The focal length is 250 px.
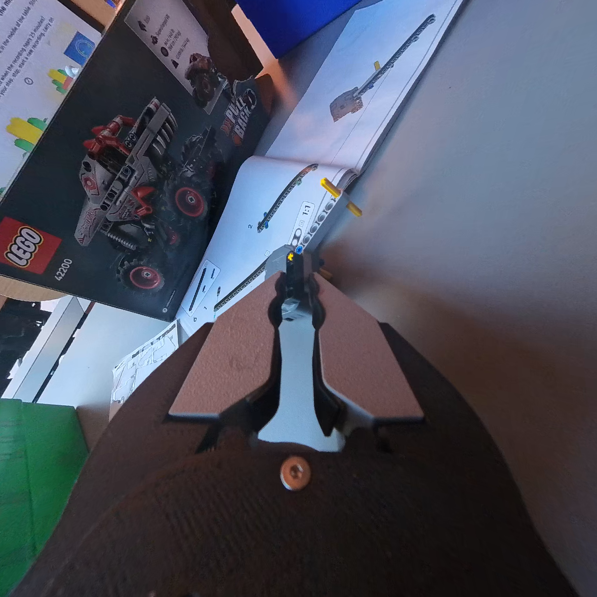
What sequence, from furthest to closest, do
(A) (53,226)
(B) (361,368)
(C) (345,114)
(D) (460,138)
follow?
(C) (345,114) → (A) (53,226) → (D) (460,138) → (B) (361,368)

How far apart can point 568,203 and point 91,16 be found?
477 millimetres

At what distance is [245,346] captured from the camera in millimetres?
84

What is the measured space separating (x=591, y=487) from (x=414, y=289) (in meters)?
0.099

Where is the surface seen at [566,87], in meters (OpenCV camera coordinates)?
(0.146, -0.115, 0.137)

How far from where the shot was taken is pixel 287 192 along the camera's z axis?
0.691ft

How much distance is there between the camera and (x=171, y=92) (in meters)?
0.215

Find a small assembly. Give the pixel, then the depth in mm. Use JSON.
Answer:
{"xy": [290, 263], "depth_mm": 144}

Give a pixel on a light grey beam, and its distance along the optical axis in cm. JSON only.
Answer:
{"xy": [324, 211], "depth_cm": 18.1}

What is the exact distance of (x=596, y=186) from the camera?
0.382 feet

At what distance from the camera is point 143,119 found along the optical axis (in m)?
0.205

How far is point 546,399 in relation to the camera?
4.04 inches

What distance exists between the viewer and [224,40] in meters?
0.243

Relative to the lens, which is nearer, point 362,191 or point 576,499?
point 576,499

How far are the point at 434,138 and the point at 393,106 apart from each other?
0.167 feet

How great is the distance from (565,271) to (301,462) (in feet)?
0.464

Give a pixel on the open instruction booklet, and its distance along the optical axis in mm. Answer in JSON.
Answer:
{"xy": [278, 197], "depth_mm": 217}

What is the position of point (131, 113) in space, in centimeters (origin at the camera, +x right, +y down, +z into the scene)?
(-13.2, -14.7, 19.9)

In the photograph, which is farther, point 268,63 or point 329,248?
point 268,63

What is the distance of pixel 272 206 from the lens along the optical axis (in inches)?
8.69
